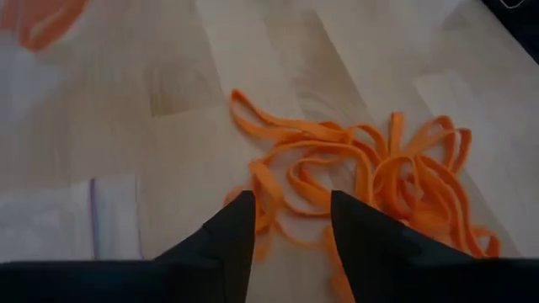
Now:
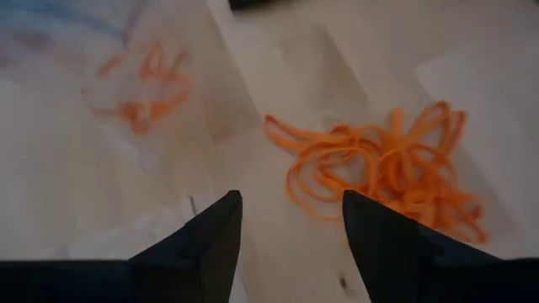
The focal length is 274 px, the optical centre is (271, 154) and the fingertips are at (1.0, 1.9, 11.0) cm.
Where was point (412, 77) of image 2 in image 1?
[410, 87]
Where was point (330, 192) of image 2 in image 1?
[309, 203]
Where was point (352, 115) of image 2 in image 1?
[339, 112]
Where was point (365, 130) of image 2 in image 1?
[357, 130]
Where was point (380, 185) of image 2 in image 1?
[376, 199]
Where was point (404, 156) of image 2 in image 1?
[407, 167]
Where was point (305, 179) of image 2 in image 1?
[276, 179]
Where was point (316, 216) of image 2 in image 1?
[288, 239]
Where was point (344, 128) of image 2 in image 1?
[333, 123]
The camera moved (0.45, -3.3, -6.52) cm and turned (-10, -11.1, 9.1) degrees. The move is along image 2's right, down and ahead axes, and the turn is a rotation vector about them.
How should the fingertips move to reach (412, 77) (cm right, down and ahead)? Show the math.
In image 1: (410, 87)
Lens distortion: small
With the camera's turn undone = (410, 87) rotated by (10, 11.1, -9.1) degrees = (479, -11)
Disparity in y = -11 − 77 = -88 px
Pixels from centre = -11 − 154 = -165 px
Depth = (focal length × move down − pixels from centre × move ahead) ÷ disparity = (274 × (-3.3) − (-165) × (-6.52)) ÷ (-88) = (-904.2 − 1075.8) ÷ (-88) = -1980 ÷ (-88) = 22.5 cm
Right of the camera = (x − centre x) × depth ÷ focal length = (412 − 271) × 22.5 ÷ 274 = 11.6 cm
Down from the camera = (y − centre y) × depth ÷ focal length = (77 − 154) × 22.5 ÷ 274 = -6.3 cm
Offset = (right, down, depth) − fingertips = (11.6, -6.3, 22.5) − (1.0, 1.9, 11.0) = (10.6, -8.2, 11.5) cm
If I closed now, would that point be between the fingertips? no
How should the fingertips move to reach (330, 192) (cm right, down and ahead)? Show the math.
In image 1: (309, 203)
Lens distortion: small
With the camera's turn undone = (309, 203) rotated by (10, 11.1, -9.1) degrees = (368, 145)
Disparity in y = 145 − 192 = -47 px
Pixels from centre = 145 − 154 = -9 px
Depth = (focal length × move down − pixels from centre × move ahead) ÷ disparity = (274 × (-3.3) − (-9) × (-6.52)) ÷ (-47) = (-904.2 − 58.68) ÷ (-47) = -962.88 ÷ (-47) = 20.5 cm
Right of the camera = (x − centre x) × depth ÷ focal length = (330 − 271) × 20.5 ÷ 274 = 4.4 cm
Down from the camera = (y − centre y) × depth ÷ focal length = (192 − 154) × 20.5 ÷ 274 = 2.8 cm
Offset = (right, down, depth) − fingertips = (4.4, 2.8, 20.5) − (1.0, 1.9, 11.0) = (3.4, 0.9, 9.5) cm
If I closed now, would that point be between the fingertips? no
